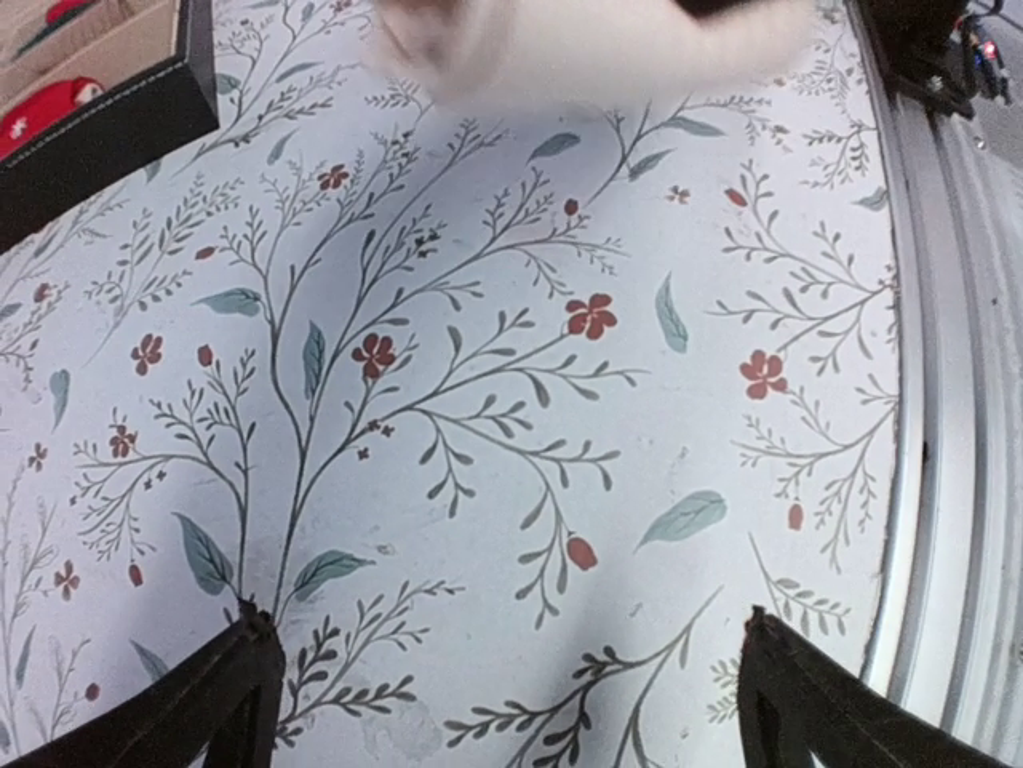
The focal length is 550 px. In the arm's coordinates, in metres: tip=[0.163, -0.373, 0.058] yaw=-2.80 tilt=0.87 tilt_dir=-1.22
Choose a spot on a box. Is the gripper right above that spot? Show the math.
Box: at (119, 71)
Where the gripper would land: (510, 638)
Error right in the picture ~ -0.217 m
Error up in the picture ~ 0.253 m
Picture right, in the arm's axes = (cos(yaw), sin(yaw)) = (cos(-2.80), sin(-2.80)) = (-0.942, -0.335)
Picture up, in the arm's axes = (-sin(yaw), cos(yaw)) = (0.335, -0.942)
Move = error right * picture right + error up * picture up = -0.217 * (-0.942, -0.335) + 0.253 * (0.335, -0.942) = (0.289, -0.166) m
New position = tip + move = (0.163, -0.373) + (0.289, -0.166) = (0.452, -0.539) m
Length of the move = sqrt(0.289**2 + (-0.166)**2) = 0.333 m
Lined up (within 0.02 m)? 0.333 >= 0.02, so no
